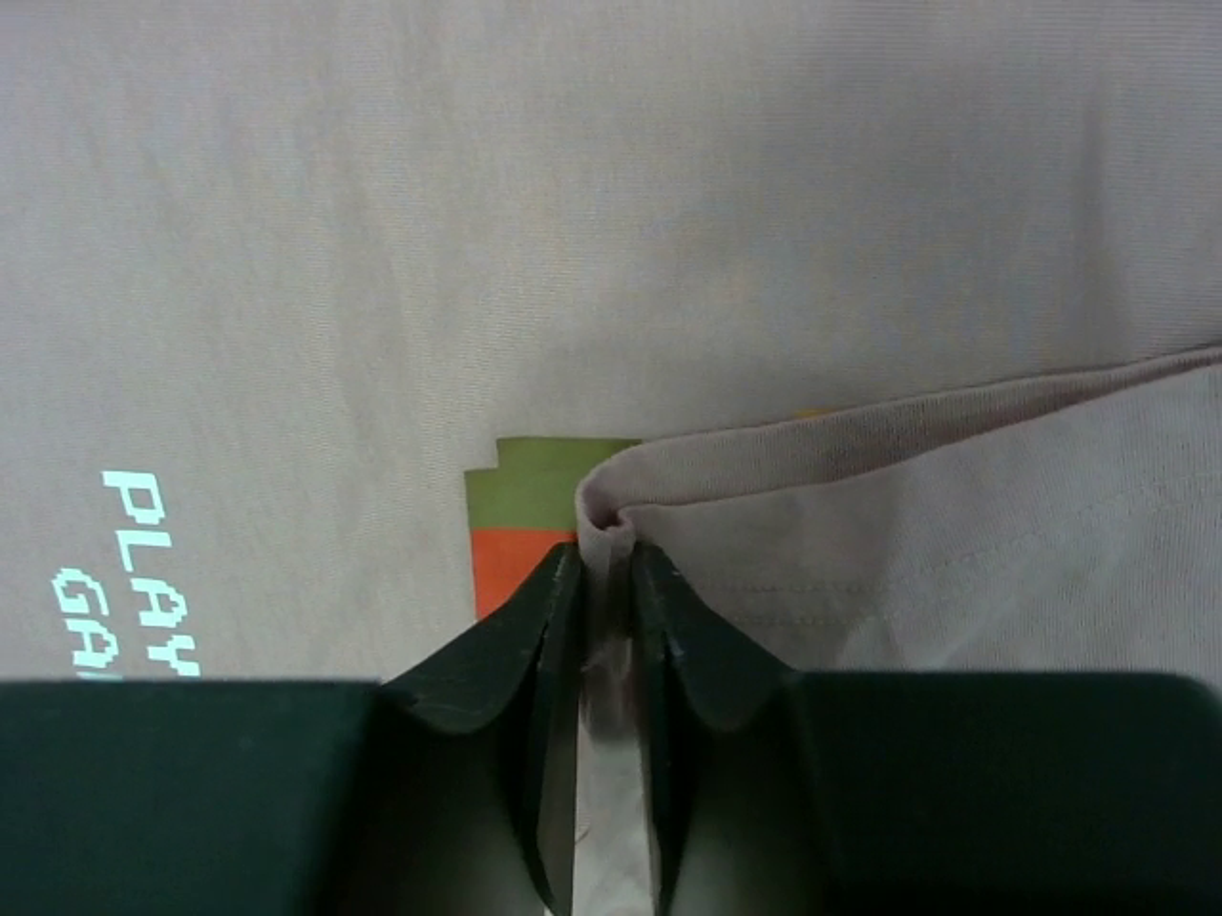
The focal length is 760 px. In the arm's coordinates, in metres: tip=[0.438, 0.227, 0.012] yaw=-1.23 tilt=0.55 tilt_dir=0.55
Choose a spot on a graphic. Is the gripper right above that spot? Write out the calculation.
Graphic: pixel (520, 500)
Where the gripper would land: (604, 560)
Offset right in the image ≈ -0.018 m
Offset up in the image ≈ 0.010 m
Image right, in the arm's axes = (cos(yaw), sin(yaw)) = (cos(-1.23), sin(-1.23)) = (0.334, -0.942)
Image up, in the arm's axes = (-sin(yaw), cos(yaw)) = (0.942, 0.334)
Move = offset right × image right + offset up × image up = -0.018 × (0.334, -0.942) + 0.010 × (0.942, 0.334) = (0.003, 0.020) m
Goal = tip + move = (0.438, 0.227) + (0.003, 0.020) = (0.441, 0.247) m
Length of the move = √(0.003² + 0.020²) = 0.02022 m
Lined up (within 0.02 m)? 0.02022 ≥ 0.02, so no
